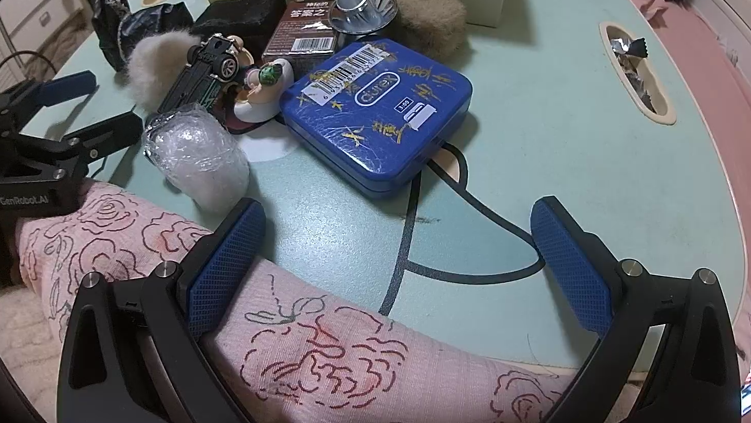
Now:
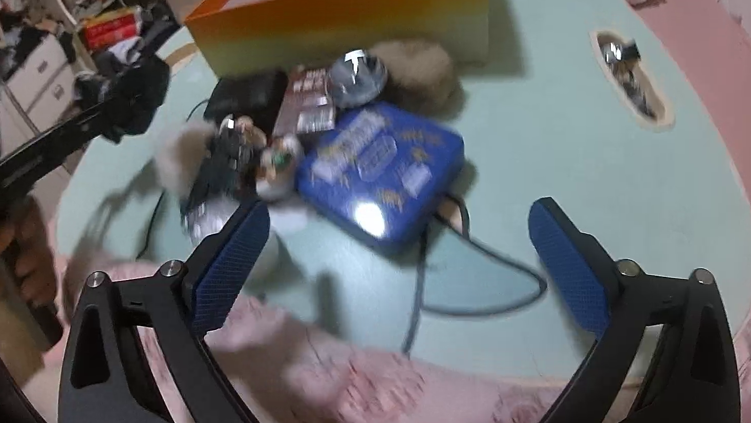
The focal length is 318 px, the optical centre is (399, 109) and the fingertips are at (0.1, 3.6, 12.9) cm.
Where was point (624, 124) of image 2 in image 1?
[626, 113]
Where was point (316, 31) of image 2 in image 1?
out of view
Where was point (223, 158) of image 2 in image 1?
[204, 69]
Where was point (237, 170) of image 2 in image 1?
[217, 84]
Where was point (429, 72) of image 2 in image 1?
[442, 16]
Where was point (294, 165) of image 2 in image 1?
[282, 88]
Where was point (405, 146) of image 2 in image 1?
[409, 82]
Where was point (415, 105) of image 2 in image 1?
[420, 49]
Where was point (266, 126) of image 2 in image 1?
[256, 49]
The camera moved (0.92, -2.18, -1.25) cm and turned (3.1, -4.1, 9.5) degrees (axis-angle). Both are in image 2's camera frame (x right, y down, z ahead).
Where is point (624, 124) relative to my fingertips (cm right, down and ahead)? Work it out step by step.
Same point in image 1: (626, 113)
Lens distortion: too large to triangulate
Depth ≈ 14.5 cm
Right of the camera ≈ 12.6 cm
Down from the camera ≈ 0.8 cm
From the fingertips = (right, down, depth) - fingertips = (12.6, 0.8, 14.5) - (0.1, 3.6, 12.9) = (12.5, -2.8, 1.6) cm
Would the fingertips close on that exact spot? no
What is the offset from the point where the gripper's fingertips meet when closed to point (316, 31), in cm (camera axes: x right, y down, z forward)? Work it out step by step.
Same point in image 1: out of view, so can't triangulate
Depth ≈ 19.4 cm
Right of the camera ≈ -5.3 cm
Down from the camera ≈ -5.0 cm
From the fingertips = (right, down, depth) - fingertips = (-5.3, -5.0, 19.4) - (0.1, 3.6, 12.9) = (-5.4, -8.6, 6.5) cm
Would the fingertips close on that exact spot? no
